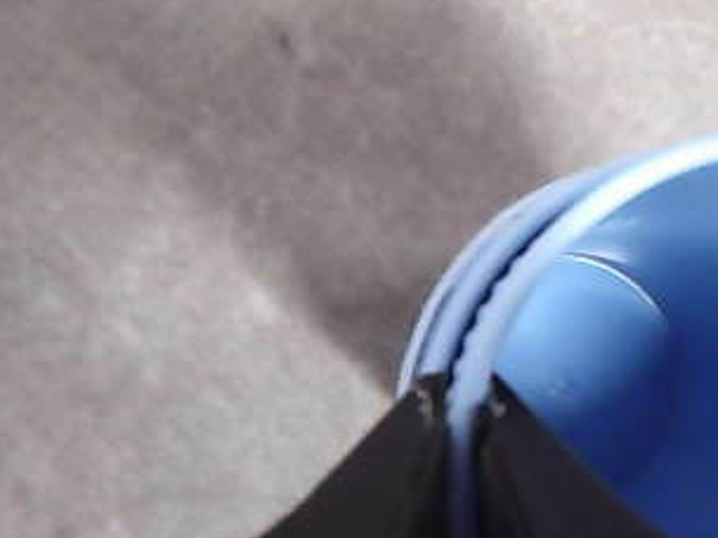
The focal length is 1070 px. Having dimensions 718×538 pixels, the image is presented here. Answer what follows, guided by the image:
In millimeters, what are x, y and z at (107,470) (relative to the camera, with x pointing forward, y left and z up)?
(262, 58, -47)

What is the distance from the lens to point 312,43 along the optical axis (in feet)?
0.892

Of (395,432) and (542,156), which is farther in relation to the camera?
(542,156)

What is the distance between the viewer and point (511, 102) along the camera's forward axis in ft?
0.905

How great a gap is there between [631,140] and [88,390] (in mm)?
150

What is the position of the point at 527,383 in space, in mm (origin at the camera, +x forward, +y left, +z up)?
(215, -34, -23)

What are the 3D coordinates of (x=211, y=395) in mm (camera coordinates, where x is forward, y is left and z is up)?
(265, 35, -30)

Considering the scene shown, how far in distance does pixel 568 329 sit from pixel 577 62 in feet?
0.303

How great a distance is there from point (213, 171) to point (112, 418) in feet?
0.208

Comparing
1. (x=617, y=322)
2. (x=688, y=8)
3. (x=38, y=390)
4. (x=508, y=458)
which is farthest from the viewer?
(x=688, y=8)

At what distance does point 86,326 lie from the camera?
0.263 meters

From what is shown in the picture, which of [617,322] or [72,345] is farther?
[72,345]

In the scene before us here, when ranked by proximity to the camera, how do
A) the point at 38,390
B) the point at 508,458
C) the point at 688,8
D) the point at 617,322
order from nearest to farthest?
the point at 508,458 → the point at 617,322 → the point at 38,390 → the point at 688,8

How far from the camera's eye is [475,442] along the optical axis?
0.117 metres

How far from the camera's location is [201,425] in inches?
10.42

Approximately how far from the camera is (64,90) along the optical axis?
266mm

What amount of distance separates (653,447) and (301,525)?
0.135 meters

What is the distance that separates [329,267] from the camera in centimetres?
26.9

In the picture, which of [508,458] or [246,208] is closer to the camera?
[508,458]

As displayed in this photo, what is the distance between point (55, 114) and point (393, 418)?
175mm

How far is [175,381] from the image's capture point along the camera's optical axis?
0.265 meters

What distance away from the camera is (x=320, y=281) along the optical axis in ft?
0.883
